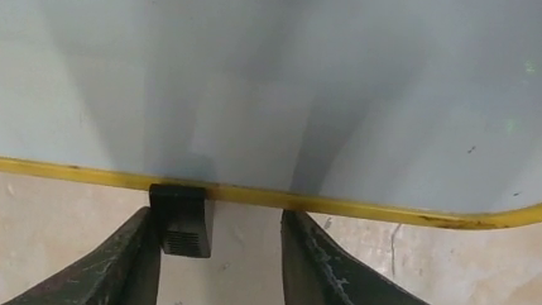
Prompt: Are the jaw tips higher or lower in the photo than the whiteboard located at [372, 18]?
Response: lower

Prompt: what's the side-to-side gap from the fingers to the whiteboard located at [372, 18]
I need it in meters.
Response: right by 0.028

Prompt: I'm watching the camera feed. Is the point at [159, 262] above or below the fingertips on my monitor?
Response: below

